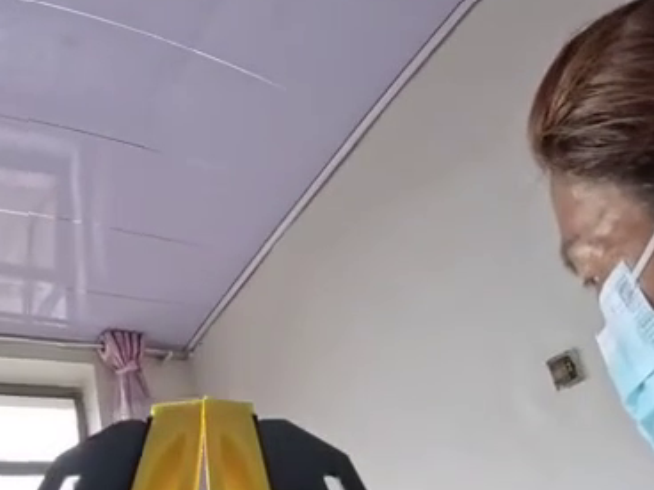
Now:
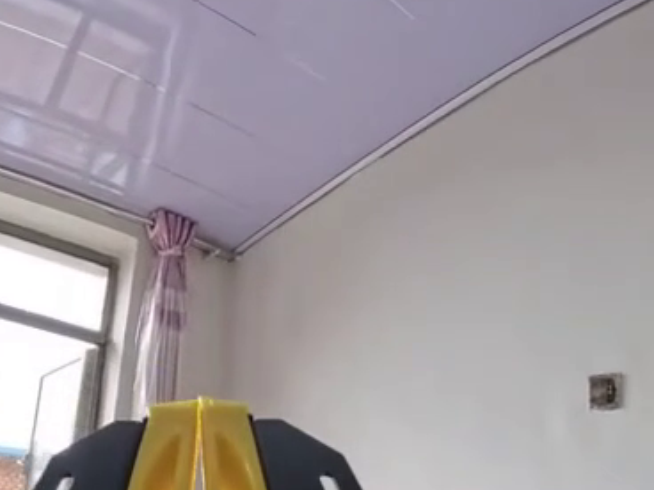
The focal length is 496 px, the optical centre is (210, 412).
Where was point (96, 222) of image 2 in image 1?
[50, 360]
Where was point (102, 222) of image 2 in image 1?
[55, 358]
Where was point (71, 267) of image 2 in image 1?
[38, 407]
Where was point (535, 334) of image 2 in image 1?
[487, 340]
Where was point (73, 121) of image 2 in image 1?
[3, 270]
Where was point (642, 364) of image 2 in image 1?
[596, 332]
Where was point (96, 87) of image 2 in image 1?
[16, 232]
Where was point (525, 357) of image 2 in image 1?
[484, 365]
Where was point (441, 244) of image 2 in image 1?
[374, 284]
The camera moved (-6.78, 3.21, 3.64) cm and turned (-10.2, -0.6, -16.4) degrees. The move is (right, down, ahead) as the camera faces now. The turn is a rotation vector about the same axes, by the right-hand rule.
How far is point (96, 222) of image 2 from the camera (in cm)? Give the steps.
Same point in image 1: (50, 360)
Lens distortion: too large to triangulate
Depth ~ 272.9 cm
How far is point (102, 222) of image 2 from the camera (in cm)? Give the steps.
Same point in image 1: (55, 358)
Lens distortion: too large to triangulate
Depth ~ 274.9 cm
